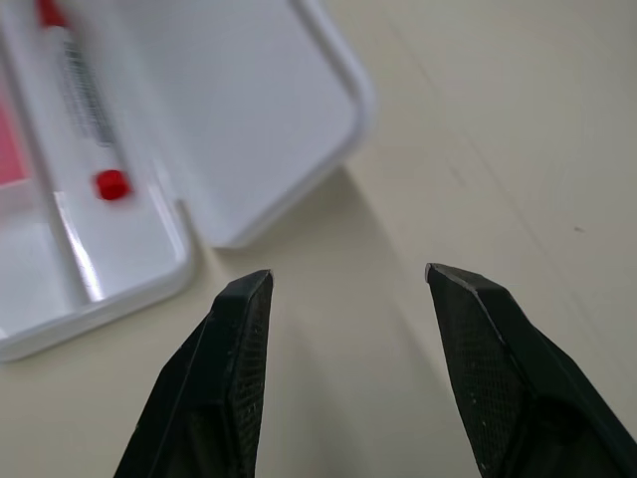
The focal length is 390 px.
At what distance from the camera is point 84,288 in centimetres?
15.7

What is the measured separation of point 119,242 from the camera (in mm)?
167

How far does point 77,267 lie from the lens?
0.16 metres

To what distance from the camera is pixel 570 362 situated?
0.205 ft

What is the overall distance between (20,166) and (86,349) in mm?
87

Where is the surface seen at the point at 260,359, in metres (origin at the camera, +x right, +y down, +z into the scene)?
(-0.011, 0.026, 0.084)

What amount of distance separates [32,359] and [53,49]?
15.0 cm

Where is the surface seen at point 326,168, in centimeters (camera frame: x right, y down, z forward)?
(0.5, -2.4, 13.4)

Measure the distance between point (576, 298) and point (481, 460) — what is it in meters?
0.18

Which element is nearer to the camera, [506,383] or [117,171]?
[506,383]

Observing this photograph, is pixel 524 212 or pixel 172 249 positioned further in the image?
pixel 524 212

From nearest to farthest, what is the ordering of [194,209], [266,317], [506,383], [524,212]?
[506,383], [266,317], [194,209], [524,212]

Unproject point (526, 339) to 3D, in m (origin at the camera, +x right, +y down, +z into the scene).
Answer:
(0.036, 0.017, 0.065)

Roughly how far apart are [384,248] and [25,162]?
0.17 metres

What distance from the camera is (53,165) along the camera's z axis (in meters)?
0.17

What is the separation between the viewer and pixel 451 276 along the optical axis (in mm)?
90

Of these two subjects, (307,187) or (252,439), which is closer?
(252,439)

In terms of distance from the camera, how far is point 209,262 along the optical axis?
0.570 feet

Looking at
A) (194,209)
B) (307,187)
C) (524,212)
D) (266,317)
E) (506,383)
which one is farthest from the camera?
(524,212)

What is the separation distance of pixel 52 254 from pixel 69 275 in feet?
0.04

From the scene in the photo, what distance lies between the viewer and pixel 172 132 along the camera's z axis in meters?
0.18

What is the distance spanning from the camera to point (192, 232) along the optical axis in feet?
0.57

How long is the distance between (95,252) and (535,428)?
0.17m
